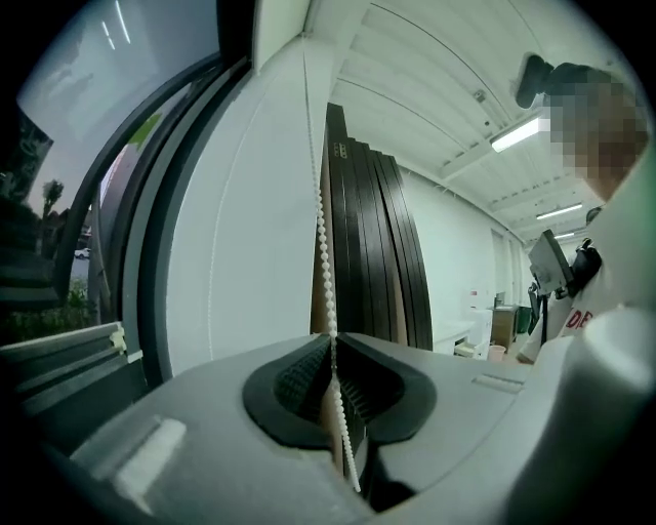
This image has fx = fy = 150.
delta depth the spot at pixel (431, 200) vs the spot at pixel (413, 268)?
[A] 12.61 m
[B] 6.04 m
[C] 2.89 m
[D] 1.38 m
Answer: [D] 1.38 m
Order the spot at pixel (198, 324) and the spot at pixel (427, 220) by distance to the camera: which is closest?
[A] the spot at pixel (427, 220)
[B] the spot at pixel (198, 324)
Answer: [B] the spot at pixel (198, 324)
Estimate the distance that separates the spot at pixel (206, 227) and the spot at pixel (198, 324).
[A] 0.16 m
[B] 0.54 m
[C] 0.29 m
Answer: [A] 0.16 m
